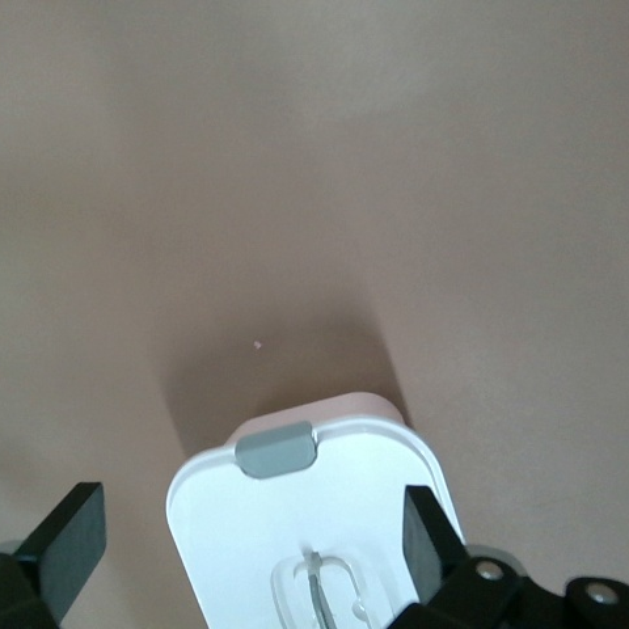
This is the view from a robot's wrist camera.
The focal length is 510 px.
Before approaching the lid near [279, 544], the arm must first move 0.005 meters right and 0.149 meters down.
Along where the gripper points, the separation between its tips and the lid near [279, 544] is 0.249 meters.
